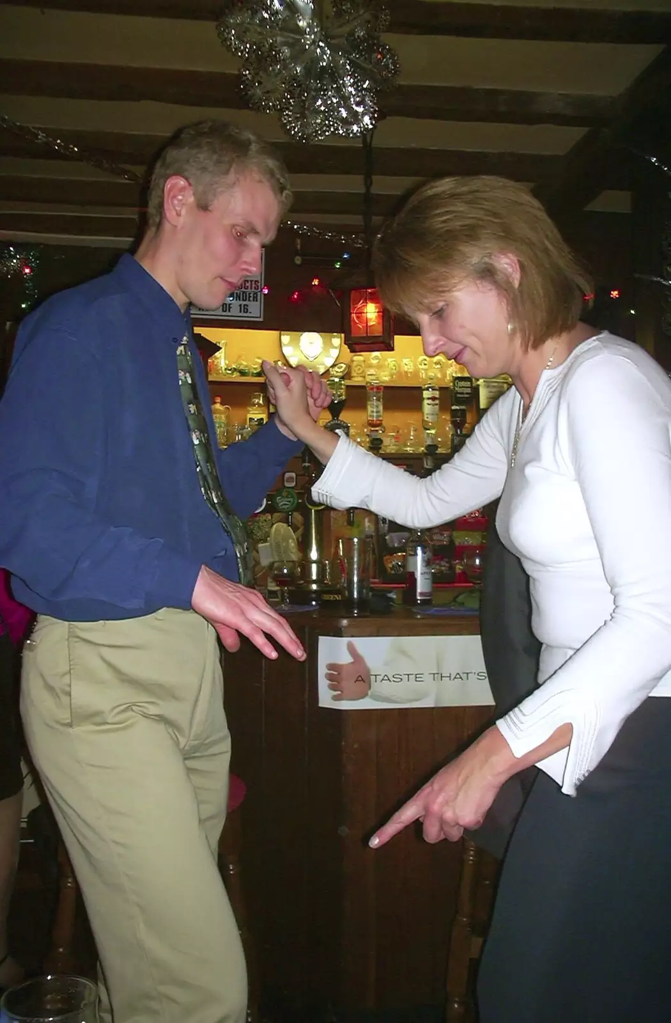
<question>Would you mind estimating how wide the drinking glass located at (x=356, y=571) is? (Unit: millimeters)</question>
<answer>73</answer>
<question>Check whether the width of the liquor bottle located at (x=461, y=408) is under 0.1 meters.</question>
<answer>yep</answer>
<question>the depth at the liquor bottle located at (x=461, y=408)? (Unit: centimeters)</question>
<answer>449.1</answer>
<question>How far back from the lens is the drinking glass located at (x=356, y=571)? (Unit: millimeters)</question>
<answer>2909</answer>
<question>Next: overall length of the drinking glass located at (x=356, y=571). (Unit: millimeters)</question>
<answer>189</answer>
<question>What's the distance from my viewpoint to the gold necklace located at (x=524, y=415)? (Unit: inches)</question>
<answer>74.7</answer>
